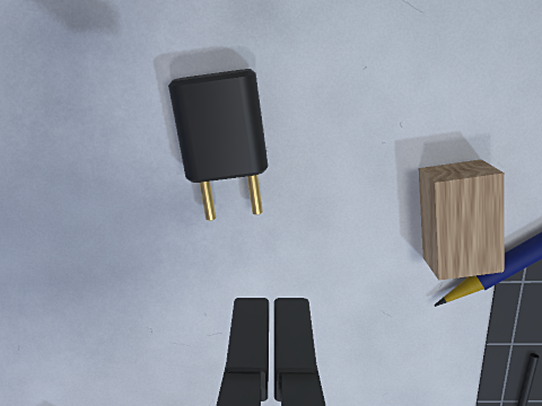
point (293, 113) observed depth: 202 millimetres
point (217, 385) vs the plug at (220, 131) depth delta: 55 millimetres
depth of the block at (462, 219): 195 millimetres
